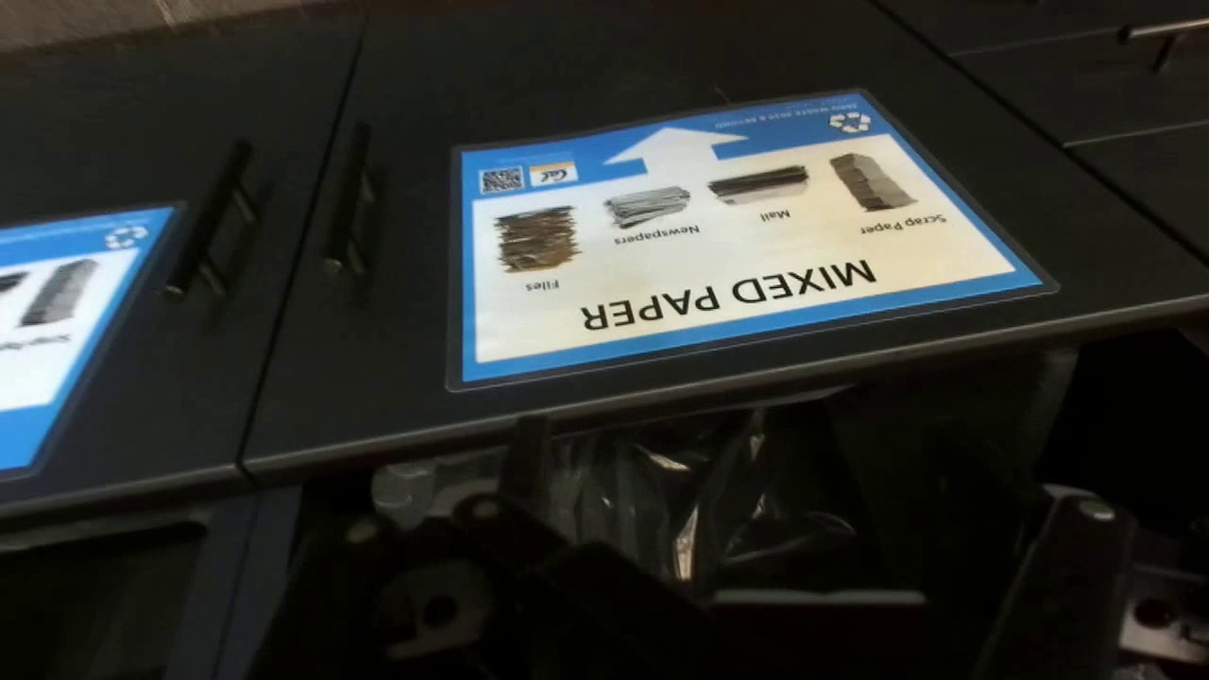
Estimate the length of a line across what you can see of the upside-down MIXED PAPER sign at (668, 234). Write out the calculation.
Actual size ≈ 28.1 cm
Edge pixels: (460, 267), (955, 191)
Size in pixels = sqrt((955 - 460)^2 + (267 - 191)^2) = 501 px
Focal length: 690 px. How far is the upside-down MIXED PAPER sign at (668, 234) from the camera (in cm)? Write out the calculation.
Depth = focal length * actual size / size in pixels = 690 * 28.1 / 501 = 38.7 cm
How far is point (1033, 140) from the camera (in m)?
0.423
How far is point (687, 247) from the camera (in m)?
0.377
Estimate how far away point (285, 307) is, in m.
0.373
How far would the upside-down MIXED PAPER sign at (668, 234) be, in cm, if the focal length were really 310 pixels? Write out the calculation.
Depth = focal length * actual size / size in pixels = 310 * 28.1 / 501 = 17.4 cm
